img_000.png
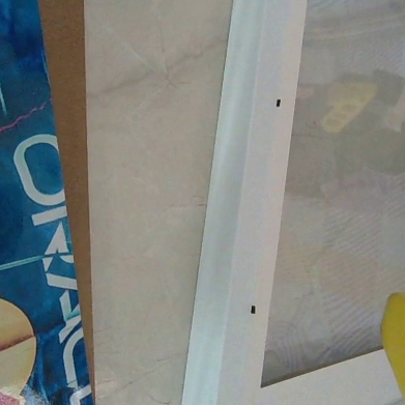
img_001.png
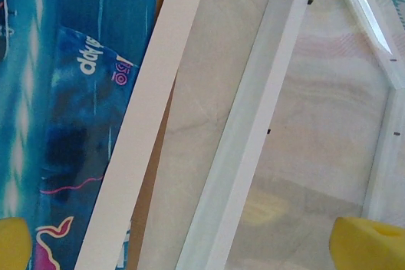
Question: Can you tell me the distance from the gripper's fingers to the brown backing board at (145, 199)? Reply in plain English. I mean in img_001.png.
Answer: roughly 10 cm

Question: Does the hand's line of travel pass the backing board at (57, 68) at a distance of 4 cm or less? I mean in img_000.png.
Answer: nope

